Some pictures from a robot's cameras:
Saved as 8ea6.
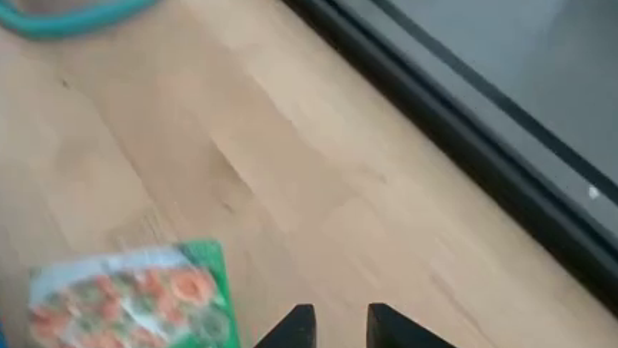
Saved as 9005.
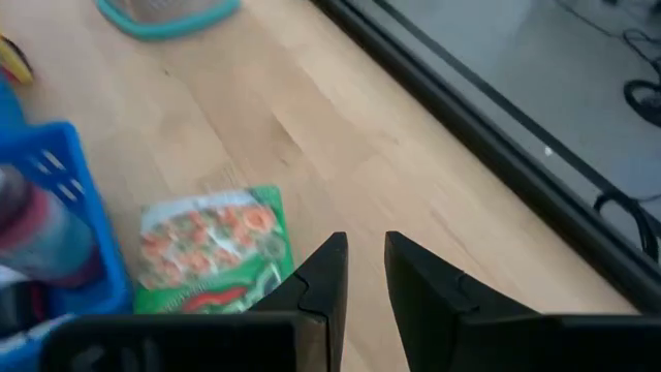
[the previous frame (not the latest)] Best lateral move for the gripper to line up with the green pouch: left.
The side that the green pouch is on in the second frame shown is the left.
